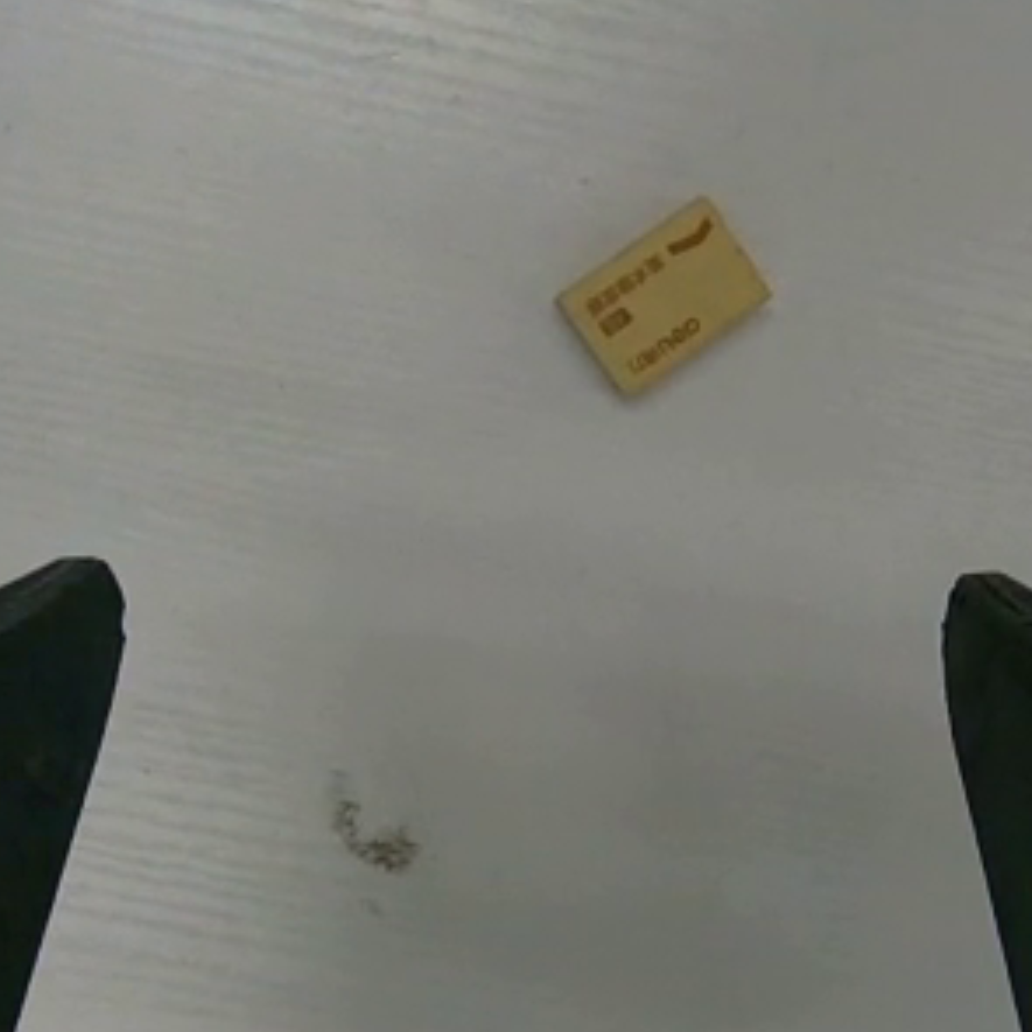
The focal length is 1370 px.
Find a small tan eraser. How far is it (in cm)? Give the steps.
Pixel: (683, 285)
Endpoints: (593, 349), (739, 247)
Size in the image = √((739 − 593)² + (349 − 247)²) = 178 px
Real size ≈ 3.1 cm
Depth = focal length × real size ÷ size in the image = 1370 × 3.1 ÷ 178 = 23.9 cm
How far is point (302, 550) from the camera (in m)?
0.250
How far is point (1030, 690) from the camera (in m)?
0.121
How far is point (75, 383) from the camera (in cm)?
24.2
